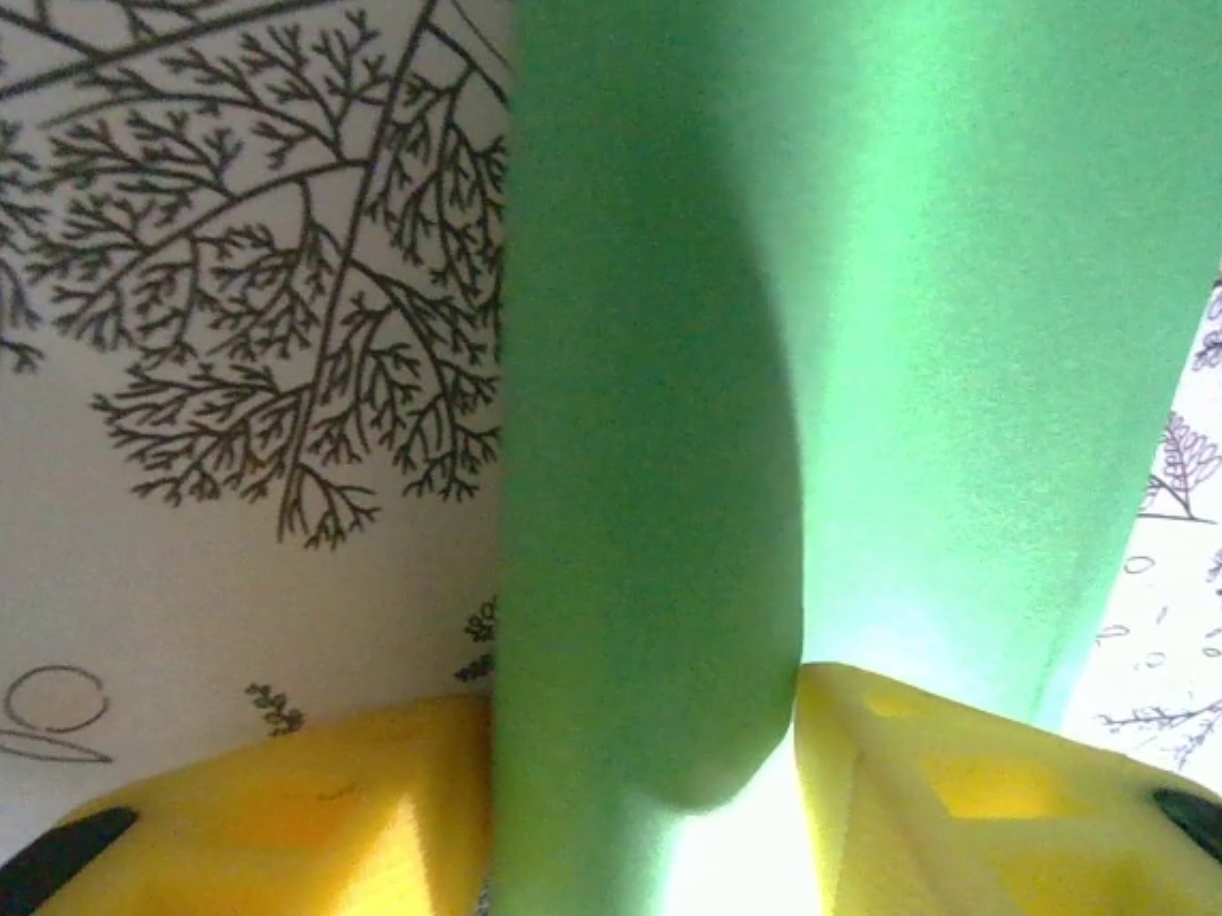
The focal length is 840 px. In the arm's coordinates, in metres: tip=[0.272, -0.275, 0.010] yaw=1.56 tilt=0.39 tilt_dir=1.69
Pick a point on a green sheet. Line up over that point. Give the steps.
Green sheet: pixel (880, 172)
Where the gripper would land: (639, 708)
Offset right in the picture ≈ 0.024 m
Offset up in the picture ≈ 0.057 m
Picture right, in the arm's axes = (cos(yaw), sin(yaw)) = (cos(1.56), sin(1.56)) = (0.011, 1.000)
Picture up, in the arm's axes = (-sin(yaw), cos(yaw)) = (-1.000, 0.011)
Move = offset right × picture right + offset up × picture up = 0.024 × (0.011, 1.000) + 0.057 × (-1.000, 0.011) = (-0.057, 0.025) m
Goal = tip + move = (0.272, -0.275) + (-0.057, 0.025) = (0.215, -0.250) m
Length of the move = √((-0.057)² + 0.025²) = 0.062 m
Already lined up (within 0.02 m)? 0.062 ≥ 0.02, so no
